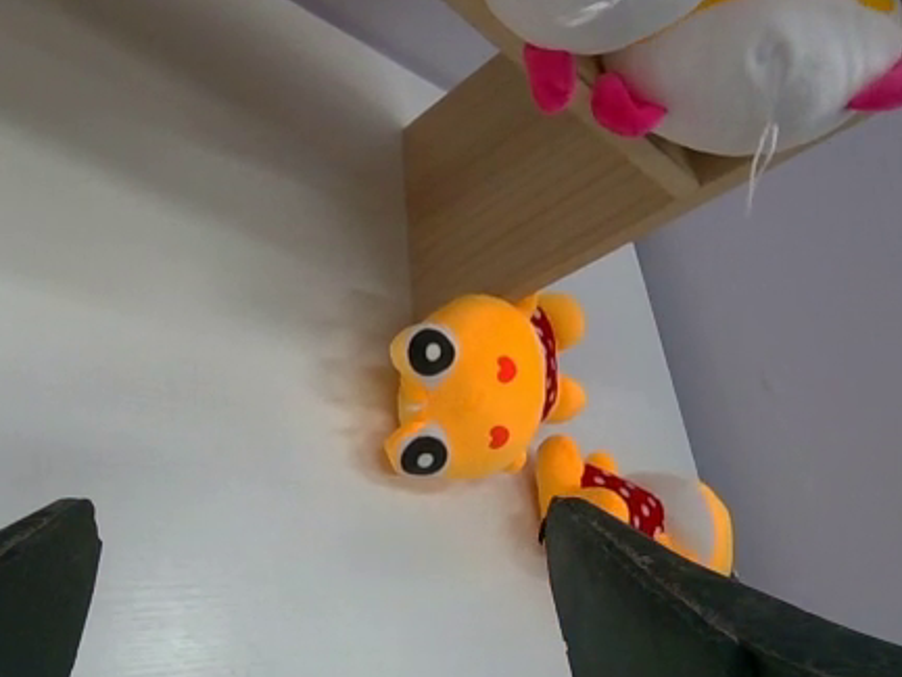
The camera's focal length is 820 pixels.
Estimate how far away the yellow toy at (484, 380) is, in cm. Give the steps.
Physical size ≈ 10.8 cm
Opposite edges: (484, 297), (484, 475)
Size in pixels = 475 - 297 = 178 px
Depth = focal length × physical size / size in pixels = 820 × 10.8 / 178 = 49.8 cm
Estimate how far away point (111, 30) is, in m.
0.478
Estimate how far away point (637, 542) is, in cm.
11.5
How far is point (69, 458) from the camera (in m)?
0.370
